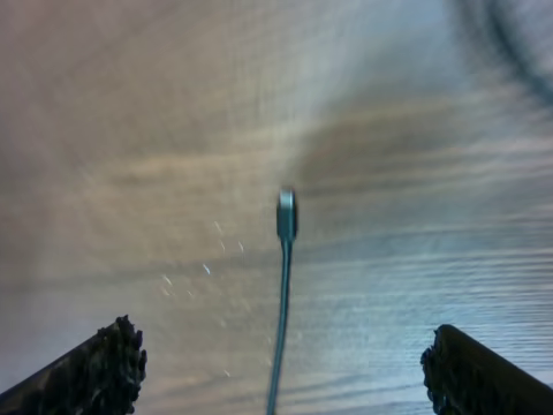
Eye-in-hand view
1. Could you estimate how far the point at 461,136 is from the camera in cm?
18.0 cm.
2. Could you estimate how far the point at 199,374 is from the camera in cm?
27.9 cm.
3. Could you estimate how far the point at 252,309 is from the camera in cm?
24.8 cm.
